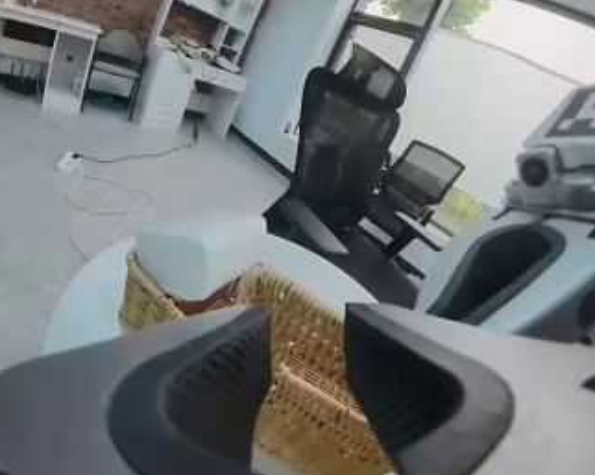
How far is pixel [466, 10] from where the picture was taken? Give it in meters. ~1.75m
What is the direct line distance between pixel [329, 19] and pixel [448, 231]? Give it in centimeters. ~246cm
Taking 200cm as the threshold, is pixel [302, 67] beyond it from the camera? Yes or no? Yes
